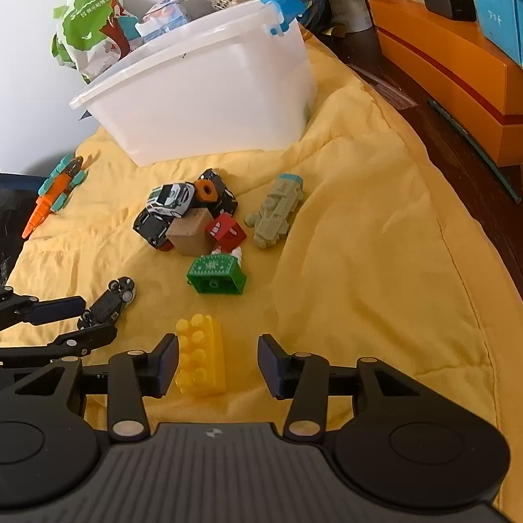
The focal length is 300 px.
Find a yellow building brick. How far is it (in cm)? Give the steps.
Position in the image: (200, 355)
Edges: (196, 313), (201, 397)
Size in pixels = √((201 − 196)² + (397 − 313)²) = 84 px
True size ≈ 5.2 cm
Distance = focal length × true size / size in pixels = 300 × 5.2 / 84 = 18.6 cm
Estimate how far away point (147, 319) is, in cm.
23.4
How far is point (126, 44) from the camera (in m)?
0.493
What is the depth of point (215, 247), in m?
0.242
